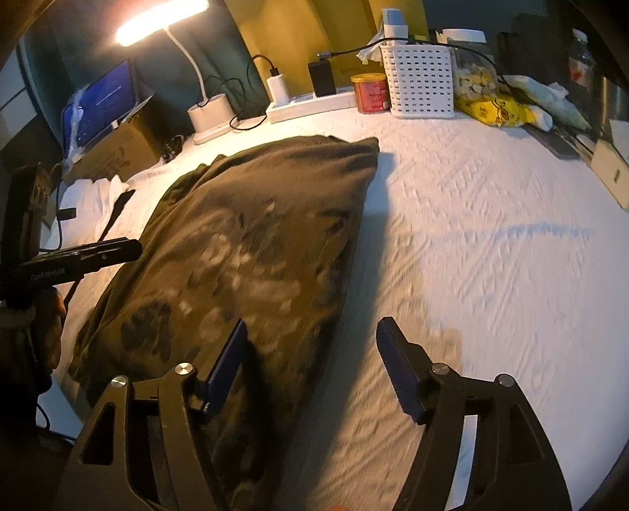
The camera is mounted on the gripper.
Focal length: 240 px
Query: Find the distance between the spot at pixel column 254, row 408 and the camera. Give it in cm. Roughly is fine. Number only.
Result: 10
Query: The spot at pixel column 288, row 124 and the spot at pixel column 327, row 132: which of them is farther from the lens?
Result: spot at pixel column 288, row 124
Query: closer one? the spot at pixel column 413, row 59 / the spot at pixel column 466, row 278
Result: spot at pixel column 466, row 278
